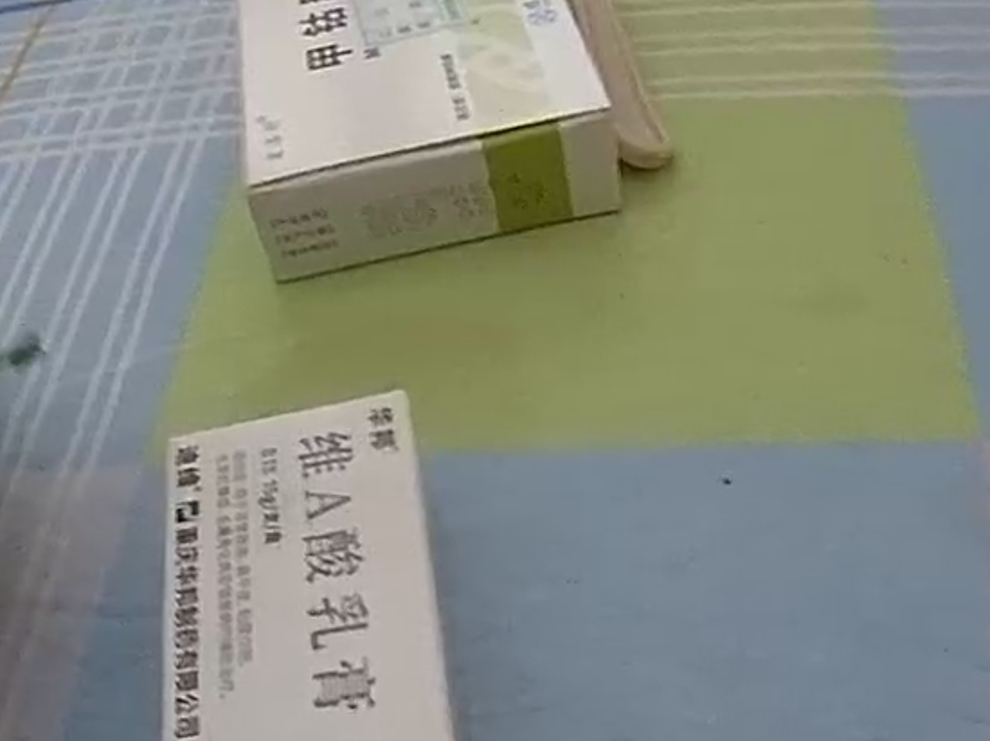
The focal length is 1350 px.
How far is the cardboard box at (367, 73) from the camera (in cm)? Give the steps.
Actual span ~ 6.9 cm
Edges: (244, 100), (577, 29)
Apparent span = sqrt((577 - 244)**2 + (100 - 29)**2) = 340 px
Distance = focal length * actual span / apparent span = 1350 * 6.9 / 340 = 27.4 cm
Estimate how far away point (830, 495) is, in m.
0.207
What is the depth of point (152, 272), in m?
0.276
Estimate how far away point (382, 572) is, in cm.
15.2
